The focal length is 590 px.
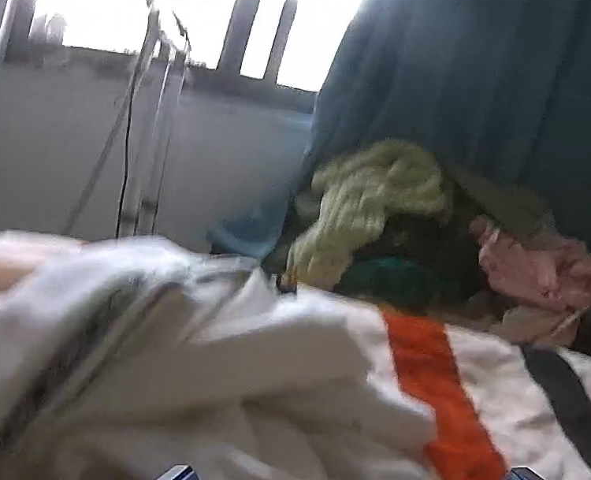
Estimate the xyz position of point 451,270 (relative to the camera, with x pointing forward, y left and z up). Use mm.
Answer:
(1465, -398, -74)

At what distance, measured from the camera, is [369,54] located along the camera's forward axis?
5.567 feet

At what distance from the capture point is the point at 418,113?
1782 mm

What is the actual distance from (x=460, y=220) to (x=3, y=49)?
152.7 cm

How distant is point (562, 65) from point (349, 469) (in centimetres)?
184.8

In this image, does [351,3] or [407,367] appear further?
[351,3]

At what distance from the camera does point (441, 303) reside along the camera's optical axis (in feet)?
4.681

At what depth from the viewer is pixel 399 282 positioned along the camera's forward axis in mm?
1400

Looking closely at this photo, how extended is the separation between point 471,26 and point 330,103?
1.747 ft

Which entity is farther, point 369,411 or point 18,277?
point 18,277

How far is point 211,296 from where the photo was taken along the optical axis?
0.410 meters

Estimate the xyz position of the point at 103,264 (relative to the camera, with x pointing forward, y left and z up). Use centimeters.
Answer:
(38.6, 13.1, -1.3)

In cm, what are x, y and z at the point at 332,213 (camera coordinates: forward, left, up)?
(148.4, -9.1, 6.8)

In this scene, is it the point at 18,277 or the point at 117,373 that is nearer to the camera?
the point at 117,373

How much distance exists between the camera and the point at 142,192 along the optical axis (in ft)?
5.620

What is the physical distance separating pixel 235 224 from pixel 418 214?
50.8 cm

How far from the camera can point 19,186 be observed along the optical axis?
1714 mm

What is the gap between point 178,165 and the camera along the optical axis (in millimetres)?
1782

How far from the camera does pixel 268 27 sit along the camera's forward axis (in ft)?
6.178

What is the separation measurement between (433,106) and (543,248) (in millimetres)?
560

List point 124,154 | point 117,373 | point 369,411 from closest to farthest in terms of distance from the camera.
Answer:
point 117,373 < point 369,411 < point 124,154

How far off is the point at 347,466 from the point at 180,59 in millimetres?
1498

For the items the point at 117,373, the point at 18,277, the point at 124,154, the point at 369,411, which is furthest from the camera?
the point at 124,154
